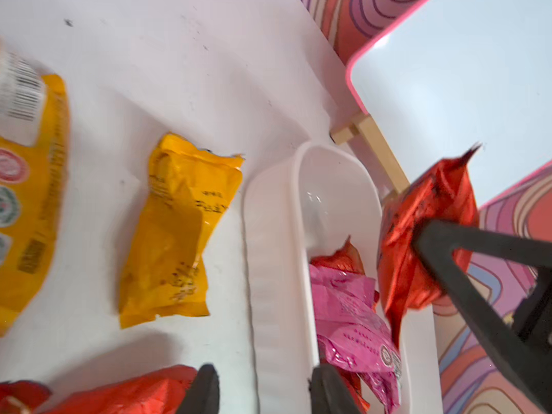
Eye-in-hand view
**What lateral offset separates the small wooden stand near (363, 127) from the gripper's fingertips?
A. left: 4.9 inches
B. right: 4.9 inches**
B. right: 4.9 inches

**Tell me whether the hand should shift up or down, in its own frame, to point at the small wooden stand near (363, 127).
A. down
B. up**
A. down

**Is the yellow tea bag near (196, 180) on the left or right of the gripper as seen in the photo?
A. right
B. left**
B. left

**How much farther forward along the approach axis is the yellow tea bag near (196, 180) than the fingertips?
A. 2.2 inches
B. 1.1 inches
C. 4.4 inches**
C. 4.4 inches

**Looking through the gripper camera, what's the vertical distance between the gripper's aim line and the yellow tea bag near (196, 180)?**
up: 0.2 inches

